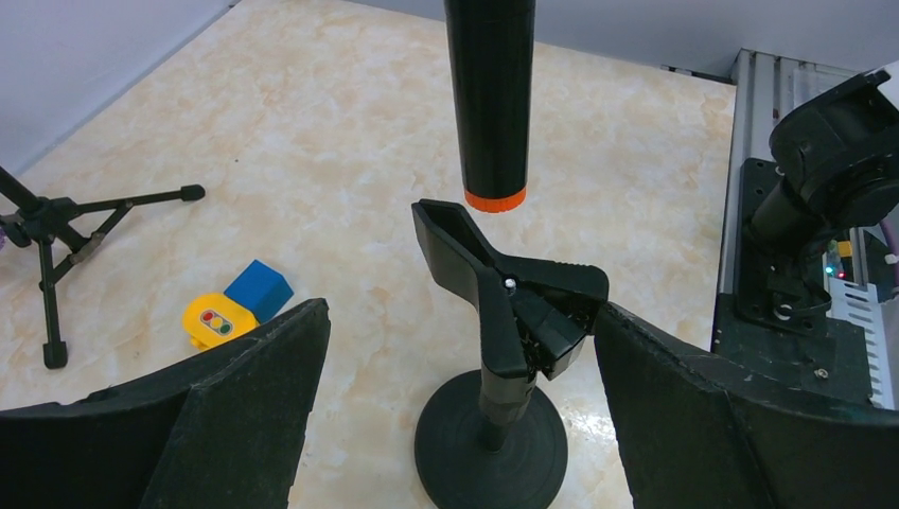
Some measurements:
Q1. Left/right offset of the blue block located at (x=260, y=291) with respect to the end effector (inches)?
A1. Left by 6.3 in

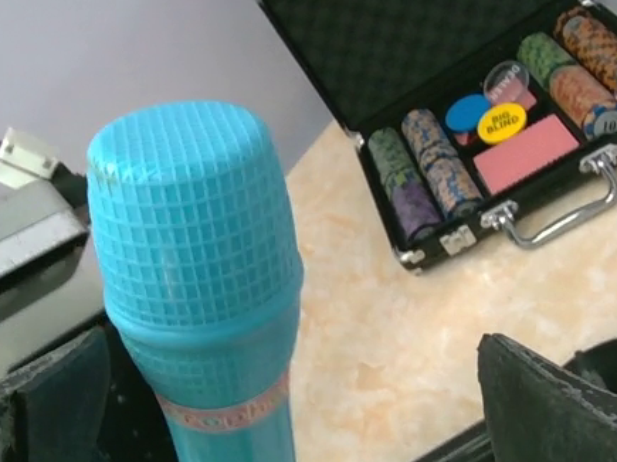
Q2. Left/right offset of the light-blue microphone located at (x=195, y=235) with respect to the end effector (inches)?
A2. Left by 0.7 in

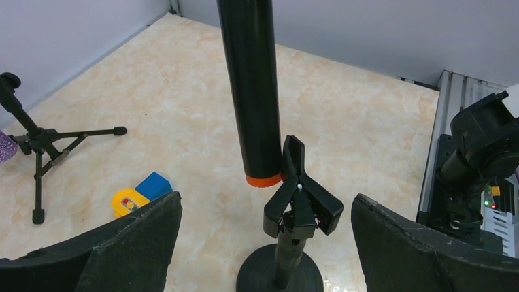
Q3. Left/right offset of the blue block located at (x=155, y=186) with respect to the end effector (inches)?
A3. Left by 6.1 in

